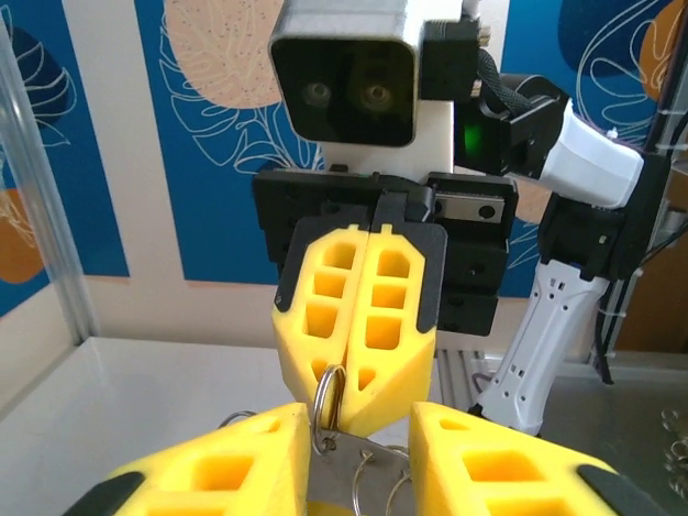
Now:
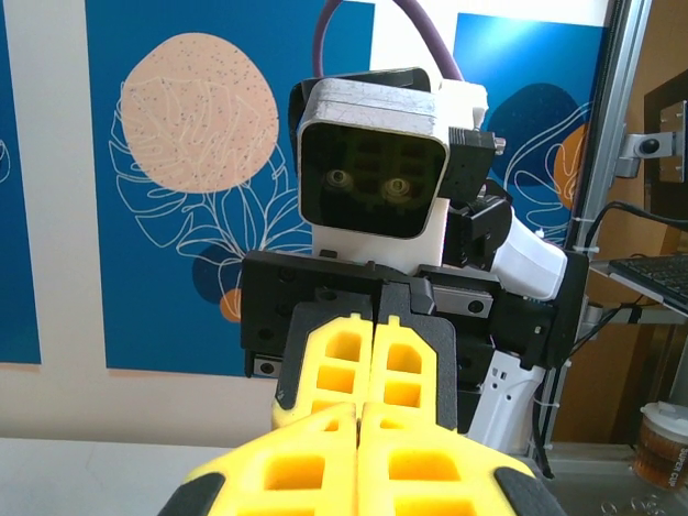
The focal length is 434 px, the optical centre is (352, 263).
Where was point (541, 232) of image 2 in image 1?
[613, 131]
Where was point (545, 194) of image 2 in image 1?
[627, 84]
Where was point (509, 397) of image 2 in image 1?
[565, 308]
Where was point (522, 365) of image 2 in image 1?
[582, 276]
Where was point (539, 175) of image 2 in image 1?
[620, 62]
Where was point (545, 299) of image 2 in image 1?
[613, 207]
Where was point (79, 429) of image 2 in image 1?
[169, 332]
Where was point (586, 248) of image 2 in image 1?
[672, 145]
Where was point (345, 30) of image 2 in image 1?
out of view
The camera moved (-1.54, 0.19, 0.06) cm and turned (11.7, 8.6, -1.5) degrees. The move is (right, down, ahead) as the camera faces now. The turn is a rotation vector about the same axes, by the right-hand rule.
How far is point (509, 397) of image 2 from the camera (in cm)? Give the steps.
Match in image 1: (565, 308)
Lens distortion: small
Corrected for the turn = (565, 308) rotated by (-11.7, -8.6, 1.5) degrees = (494, 400)
Shift in x = 494 - 509 = -15 px
Pixels from centre = 494 - 352 = 142 px
Depth = (focal length * move right - pixels from centre * move ahead) / shift = (434 * (-1.54) - 142 * 0.06) / (-15) = (-668.36 - 8.52) / (-15) = -676.88 / (-15) = 45.1 cm
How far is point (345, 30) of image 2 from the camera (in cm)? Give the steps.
Match in image 1: out of view, so can't triangulate
Depth ≈ 62.7 cm
